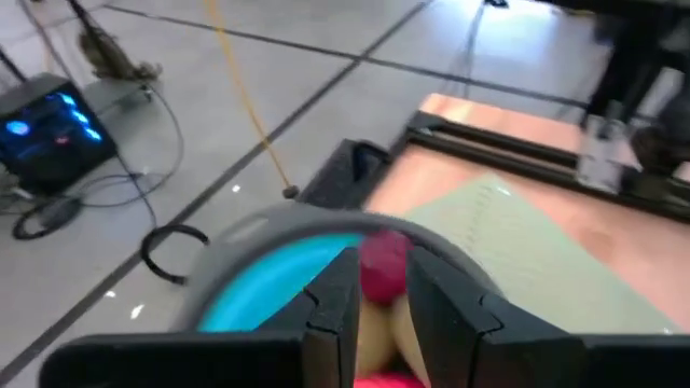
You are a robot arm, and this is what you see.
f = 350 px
Of the dark red ball at 385,264 and the point at 224,100, is the latter farther from the camera? -> yes
Need the closer of the point at 363,100 and the point at 204,37 to the camera. -> Going with the point at 363,100.
Need depth of the point at 328,29 from the camera. -> I'd say 3.13 metres.
farther from camera: the point at 223,21 or the point at 195,160? -> That would be the point at 223,21.
What depth does the camera see the point at 452,361 at? -> Its depth is about 0.07 metres.
